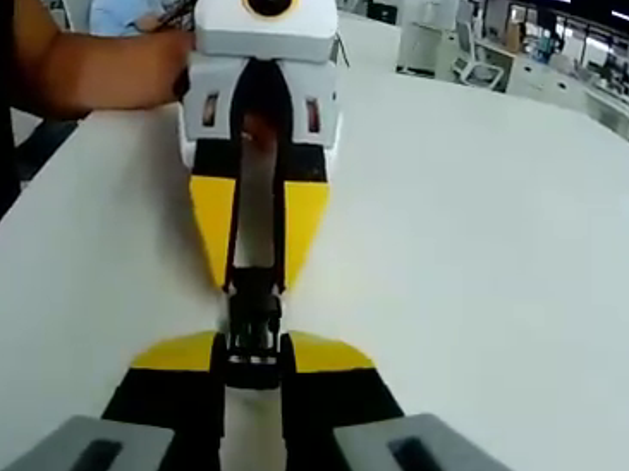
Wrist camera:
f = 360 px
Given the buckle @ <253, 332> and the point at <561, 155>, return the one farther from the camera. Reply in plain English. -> Between the buckle @ <253, 332> and the point at <561, 155>, the object deeper in the scene is the point at <561, 155>.
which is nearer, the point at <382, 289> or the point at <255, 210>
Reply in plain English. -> The point at <382, 289> and the point at <255, 210> differ in depth, and the closer of them is the point at <382, 289>.
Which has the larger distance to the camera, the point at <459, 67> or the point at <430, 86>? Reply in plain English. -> Of the point at <459, 67> and the point at <430, 86>, the more distant from the viewpoint is the point at <459, 67>.
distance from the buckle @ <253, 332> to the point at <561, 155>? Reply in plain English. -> The real-world distance between the buckle @ <253, 332> and the point at <561, 155> is approximately 484 millimetres.
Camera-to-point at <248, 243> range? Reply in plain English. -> The camera is separated from the point at <248, 243> by 191 millimetres.
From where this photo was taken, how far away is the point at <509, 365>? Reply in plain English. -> Measured from the camera, the point at <509, 365> is 148 millimetres away.
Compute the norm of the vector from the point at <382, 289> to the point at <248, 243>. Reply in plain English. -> The vector from the point at <382, 289> to the point at <248, 243> has a length of 74 millimetres.
